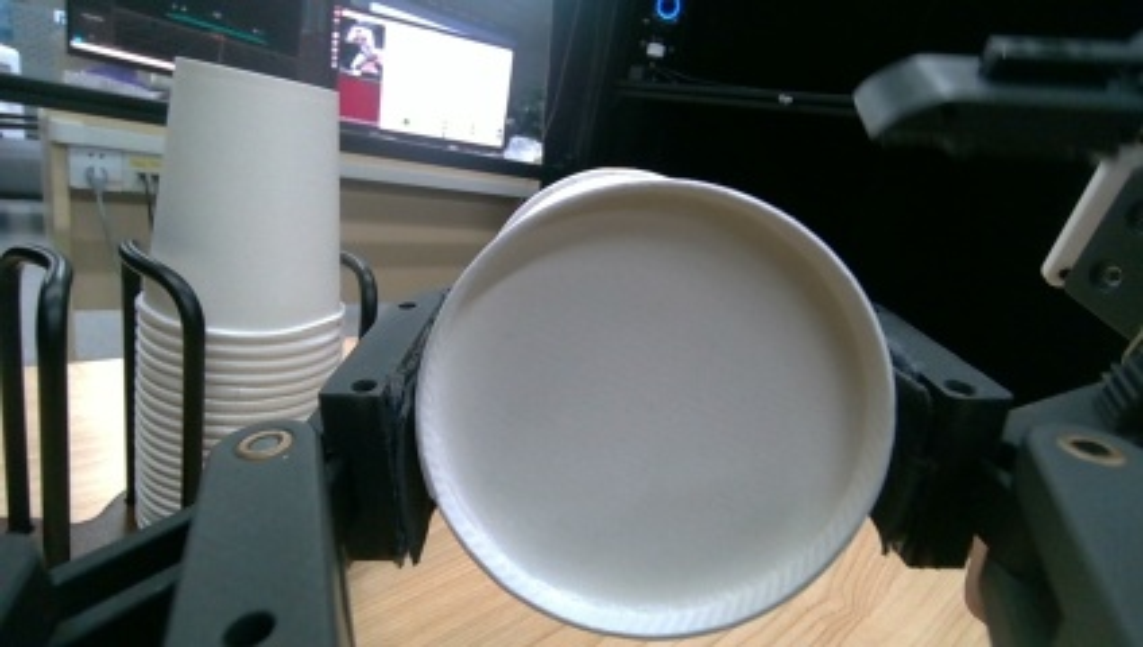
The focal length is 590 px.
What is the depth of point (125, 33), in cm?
139.5
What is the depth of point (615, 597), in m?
0.081
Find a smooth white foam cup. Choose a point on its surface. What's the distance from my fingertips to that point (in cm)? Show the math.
Where the fingertips would meet: at (623, 334), depth ~ 11.2 cm
Smooth white foam cup: at (249, 225), depth ~ 20.4 cm
Forward = object depth - fingertip depth = 20.4 - 11.2 = 9.2 cm
Right of the fingertips ~ -12.3 cm
Down from the fingertips ~ -3.7 cm
Straight-line distance = sqrt(forward**2 + right**2 + down**2) = sqrt(9.2**2 + (-12.3)**2 + (-3.7)**2) = 15.8 cm
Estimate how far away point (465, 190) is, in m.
1.761
